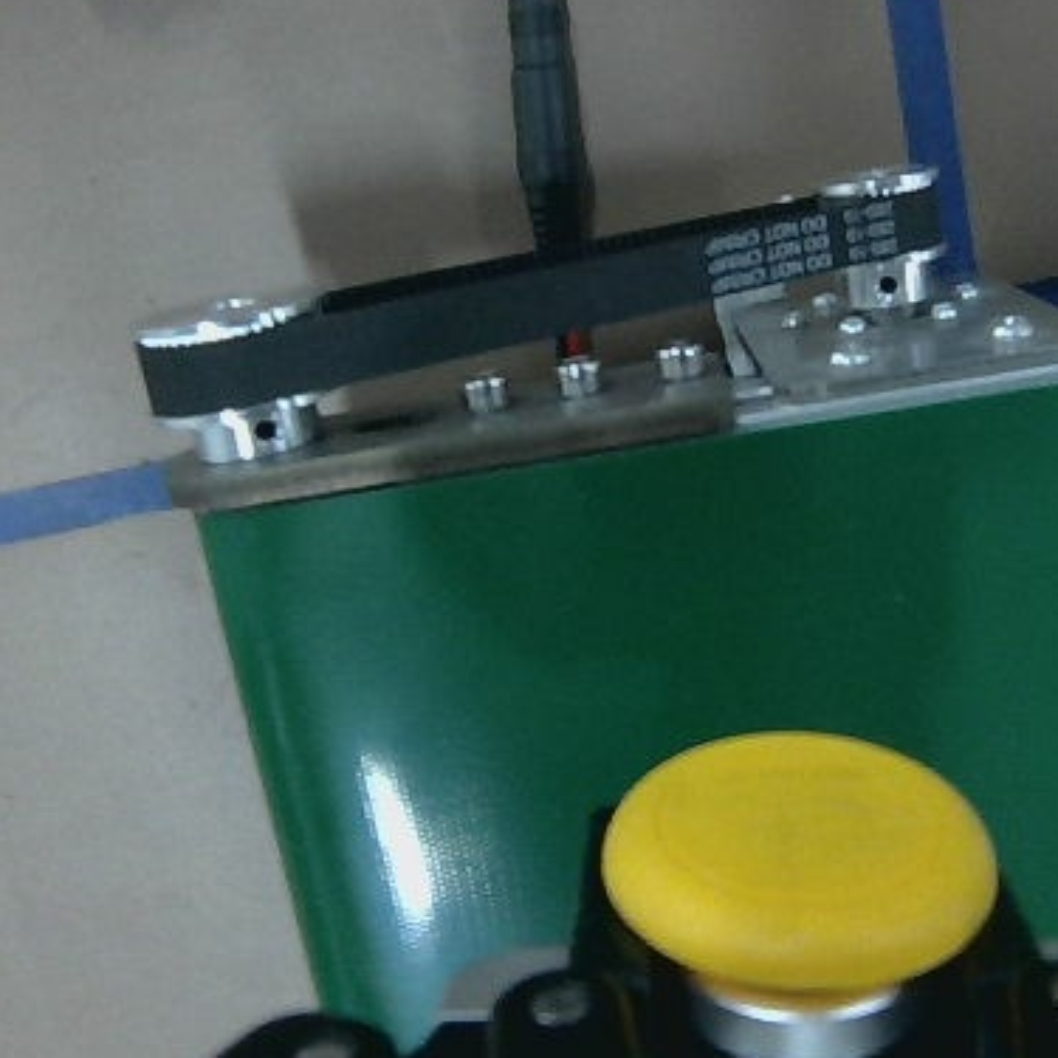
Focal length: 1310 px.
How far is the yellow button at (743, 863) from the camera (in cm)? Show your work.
Physical size ≈ 3.9 cm
Edge pixels: (605, 863), (994, 863)
Size in the image = 994 - 605 = 389 px
Distance = focal length * physical size / size in the image = 1310 * 3.9 / 389 = 13.1 cm
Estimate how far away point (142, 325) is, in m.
0.217
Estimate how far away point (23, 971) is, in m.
0.251
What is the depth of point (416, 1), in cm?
20.6
